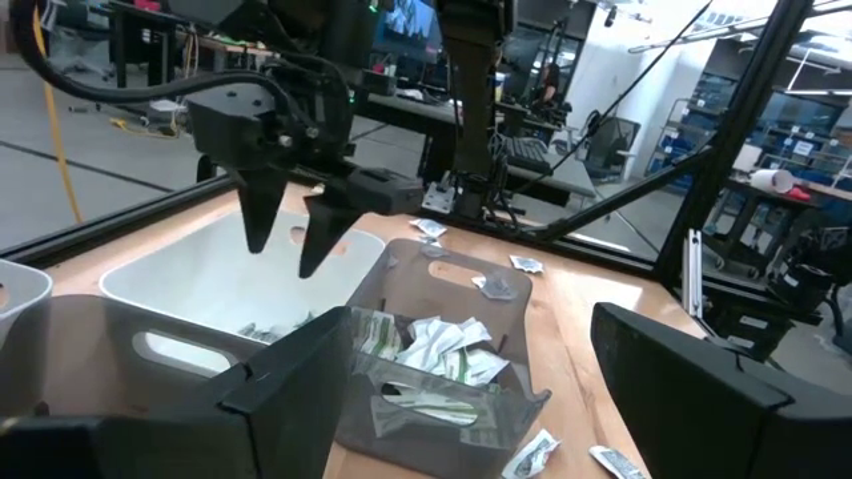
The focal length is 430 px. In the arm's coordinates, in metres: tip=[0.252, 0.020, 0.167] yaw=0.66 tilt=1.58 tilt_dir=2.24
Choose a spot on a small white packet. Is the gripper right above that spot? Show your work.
Small white packet: pixel (534, 454)
Where the gripper would land: below the picture
Offset right in the picture ≈ 0.109 m
Offset up in the picture ≈ 0.143 m
Picture right, in the arm's axes = (cos(yaw), sin(yaw)) = (cos(0.66), sin(0.66)) = (0.790, 0.613)
Picture up, in the arm's axes = (-sin(yaw), cos(yaw)) = (-0.613, 0.790)
Move = offset right × picture right + offset up × picture up = 0.109 × (0.790, 0.613) + 0.143 × (-0.613, 0.790) = (-0.002, 0.180) m
New position = tip + move = (0.252, 0.020) + (-0.002, 0.180) = (0.250, 0.200) m
Distance to move = √((-0.002)² + 0.180²) = 0.180 m
Lined up (within 0.02 m)? 0.180 ≥ 0.02, so no
